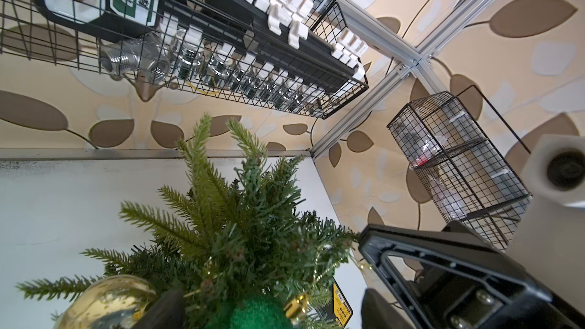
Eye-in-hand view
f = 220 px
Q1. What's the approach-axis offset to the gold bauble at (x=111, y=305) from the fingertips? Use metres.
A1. 0.008 m

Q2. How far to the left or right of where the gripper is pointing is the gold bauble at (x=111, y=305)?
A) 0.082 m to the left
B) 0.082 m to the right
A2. A

